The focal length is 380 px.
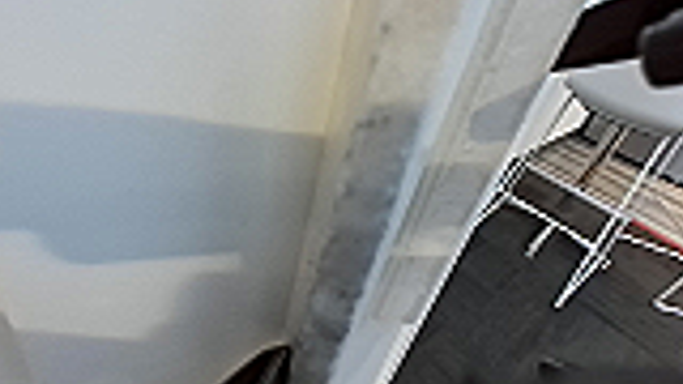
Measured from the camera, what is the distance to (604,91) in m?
1.231

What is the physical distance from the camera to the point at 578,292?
1.619 meters

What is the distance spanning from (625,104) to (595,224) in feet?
3.222

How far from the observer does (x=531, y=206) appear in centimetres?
202.1

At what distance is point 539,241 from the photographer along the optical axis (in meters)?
1.809

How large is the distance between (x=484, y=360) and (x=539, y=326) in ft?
1.053

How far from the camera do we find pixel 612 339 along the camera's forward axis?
4.755 ft

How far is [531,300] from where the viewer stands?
1.528 metres

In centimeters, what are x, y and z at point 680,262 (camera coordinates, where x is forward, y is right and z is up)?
(196.9, 176.5, -36.7)

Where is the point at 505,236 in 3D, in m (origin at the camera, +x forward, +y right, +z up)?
(1.837, 0.791, -0.217)

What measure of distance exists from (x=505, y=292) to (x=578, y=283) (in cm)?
38.8

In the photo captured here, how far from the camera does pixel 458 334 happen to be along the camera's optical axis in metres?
1.327

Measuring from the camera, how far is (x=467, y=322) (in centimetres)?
137.9

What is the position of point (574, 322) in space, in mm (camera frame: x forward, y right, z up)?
(1479, 911, -511)

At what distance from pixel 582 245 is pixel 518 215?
1.063ft

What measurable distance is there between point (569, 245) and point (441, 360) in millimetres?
1073

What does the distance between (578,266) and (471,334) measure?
0.780 m

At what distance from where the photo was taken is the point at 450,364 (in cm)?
122.6
